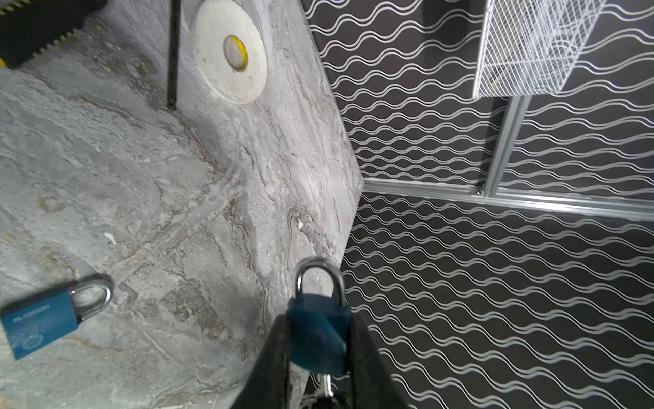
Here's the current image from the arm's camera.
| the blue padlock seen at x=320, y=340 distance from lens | 8.4 centimetres |
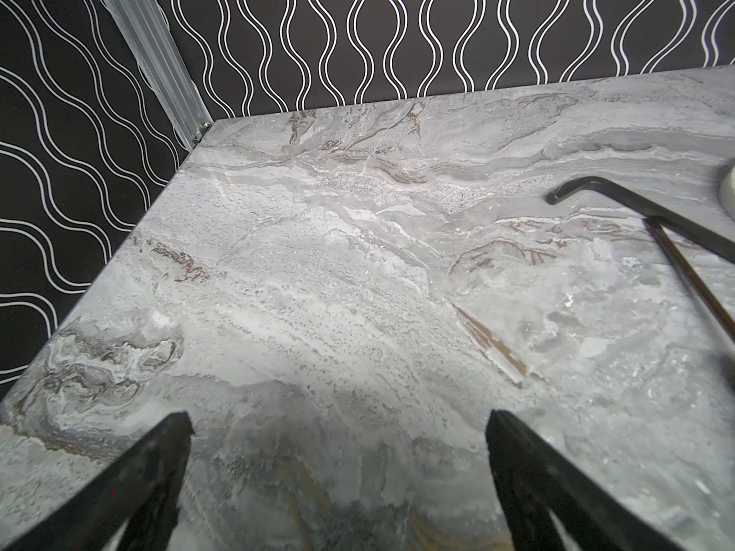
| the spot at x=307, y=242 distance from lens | 23.6 centimetres |
